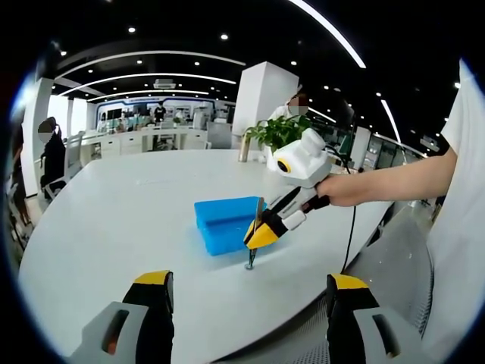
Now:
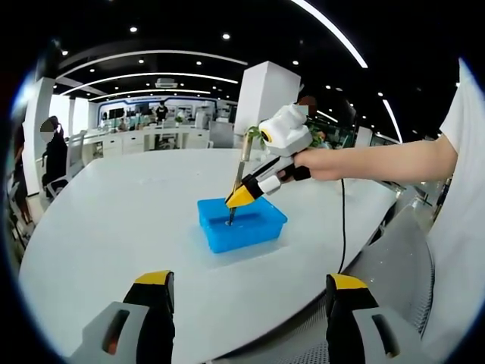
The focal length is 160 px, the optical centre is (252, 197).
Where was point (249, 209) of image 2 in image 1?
[247, 211]
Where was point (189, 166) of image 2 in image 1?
[187, 167]
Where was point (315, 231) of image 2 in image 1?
[313, 232]
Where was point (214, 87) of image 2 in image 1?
[212, 88]
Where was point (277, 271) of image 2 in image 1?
[276, 273]
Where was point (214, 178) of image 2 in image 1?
[211, 179]
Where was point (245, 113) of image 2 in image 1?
[243, 114]
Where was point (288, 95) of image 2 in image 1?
[286, 96]
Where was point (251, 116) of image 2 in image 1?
[249, 117]
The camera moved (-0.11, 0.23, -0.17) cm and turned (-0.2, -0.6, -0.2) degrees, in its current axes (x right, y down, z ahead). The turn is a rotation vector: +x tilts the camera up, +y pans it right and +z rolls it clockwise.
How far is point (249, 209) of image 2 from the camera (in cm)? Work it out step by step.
Match in image 1: (247, 211)
Lens distortion: small
With the camera's turn undone = (247, 211) rotated by (0.2, 0.6, 0.2) degrees = (249, 210)
Shift in y = 210 − 209 = 1 px, too small to triangulate
Estimated depth ≈ 41.3 cm
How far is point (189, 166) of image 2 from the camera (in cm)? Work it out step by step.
Match in image 1: (187, 167)
Lens distortion: small
With the camera's turn undone = (187, 167) rotated by (0.2, 0.6, 0.2) degrees = (189, 166)
Shift in x = 189 − 189 = 0 px, too small to triangulate
Estimated depth ≈ 71.9 cm
